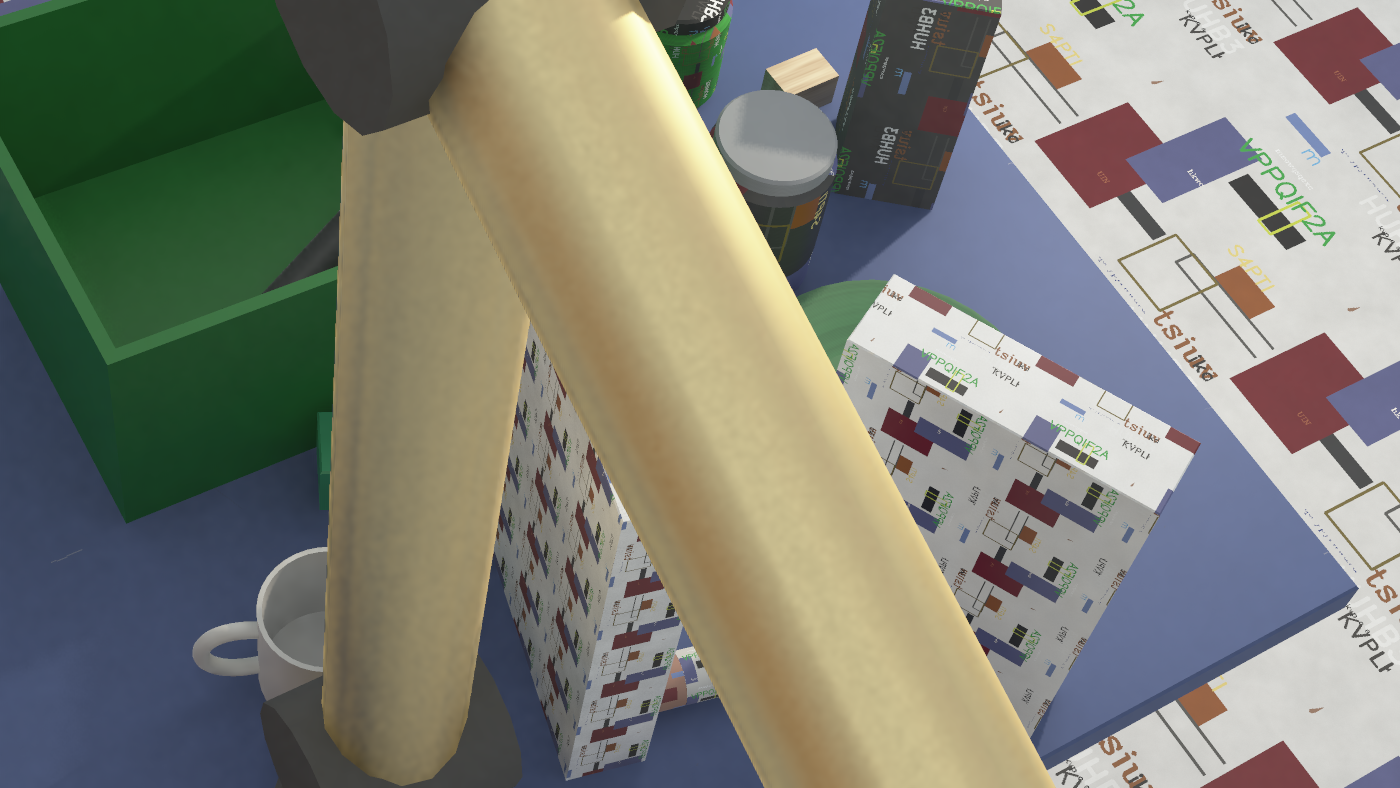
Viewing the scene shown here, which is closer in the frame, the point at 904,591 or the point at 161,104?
the point at 904,591

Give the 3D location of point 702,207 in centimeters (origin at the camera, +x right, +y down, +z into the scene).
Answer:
(0.1, -5.4, 68.7)

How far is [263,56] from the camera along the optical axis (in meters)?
1.558

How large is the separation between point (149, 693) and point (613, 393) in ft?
2.522

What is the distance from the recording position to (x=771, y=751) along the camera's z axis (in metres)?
0.664

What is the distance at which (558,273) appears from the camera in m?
0.686

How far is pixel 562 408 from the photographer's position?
1201 mm

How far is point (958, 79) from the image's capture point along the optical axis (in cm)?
154.1

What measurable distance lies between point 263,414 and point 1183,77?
5.087ft

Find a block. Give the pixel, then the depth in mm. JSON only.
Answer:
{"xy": [804, 78], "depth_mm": 1666}

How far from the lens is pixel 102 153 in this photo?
154.9 cm

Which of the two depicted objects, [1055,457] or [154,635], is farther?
[154,635]

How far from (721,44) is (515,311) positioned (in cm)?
78.8

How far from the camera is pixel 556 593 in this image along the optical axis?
1.299m

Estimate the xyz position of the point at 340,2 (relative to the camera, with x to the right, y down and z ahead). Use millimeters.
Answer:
(-108, -117, 708)

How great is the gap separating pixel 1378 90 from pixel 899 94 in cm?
133.2

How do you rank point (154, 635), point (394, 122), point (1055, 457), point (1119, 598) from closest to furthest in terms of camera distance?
point (394, 122) < point (1055, 457) < point (154, 635) < point (1119, 598)

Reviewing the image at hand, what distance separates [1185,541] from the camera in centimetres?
152.7
